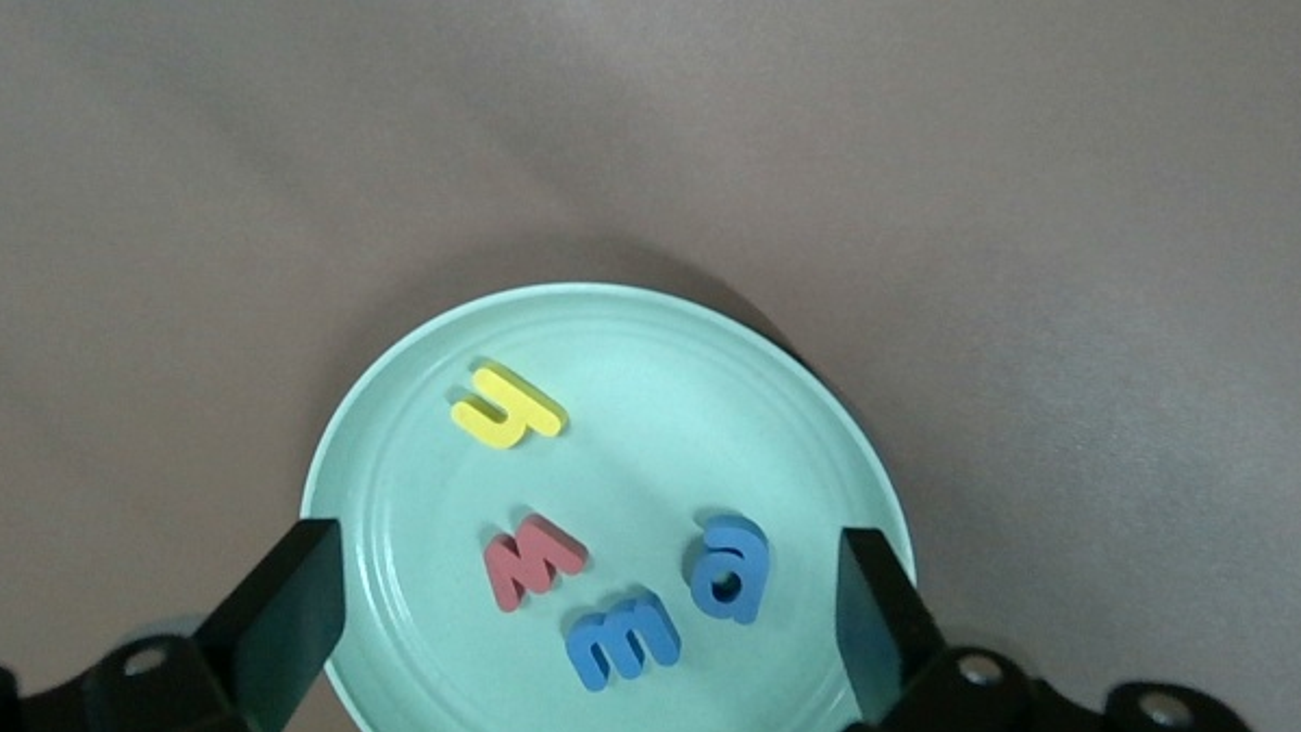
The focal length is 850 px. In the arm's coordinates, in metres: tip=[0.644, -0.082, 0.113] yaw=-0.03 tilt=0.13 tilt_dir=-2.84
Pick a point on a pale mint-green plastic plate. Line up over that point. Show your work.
Pale mint-green plastic plate: pixel (698, 420)
Spot straight below the gripper: (658, 392)
Error right in the picture ≈ 0.013 m
Error up in the picture ≈ -0.010 m
Picture right, in the arm's axes = (cos(yaw), sin(yaw)) = (cos(-0.03), sin(-0.03)) = (1.000, -0.030)
Picture up, in the arm's axes = (-sin(yaw), cos(yaw)) = (0.030, 1.000)
Move = error right * picture right + error up * picture up = 0.013 * (1.000, -0.030) + (-0.010) * (0.030, 1.000) = (0.013, -0.010) m
Target = tip + move = (0.644, -0.082) + (0.013, -0.010) = (0.657, -0.092) m
Length of the move = sqrt(0.013^2 + (-0.010)^2) = 0.016 m
Lined up before moving (within 0.02 m)? 0.016 < 0.02, so yes
